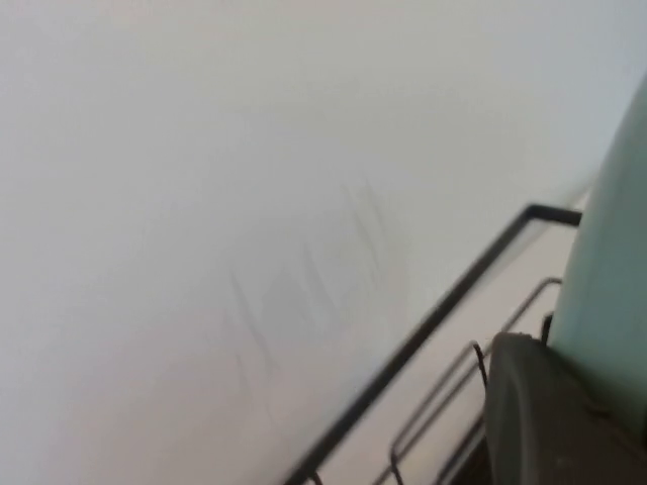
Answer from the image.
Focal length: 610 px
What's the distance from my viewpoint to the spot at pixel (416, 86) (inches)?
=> I'd say 17.7 in.
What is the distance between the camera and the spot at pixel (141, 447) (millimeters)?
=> Its depth is about 381 mm.
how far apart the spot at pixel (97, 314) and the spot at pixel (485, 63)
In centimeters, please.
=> 34.2 cm or so.
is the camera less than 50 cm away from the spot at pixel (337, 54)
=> Yep.
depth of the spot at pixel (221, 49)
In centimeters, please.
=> Somewhere near 35.9 cm.
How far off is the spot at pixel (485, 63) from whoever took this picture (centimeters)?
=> I'd estimate 48.6 cm.
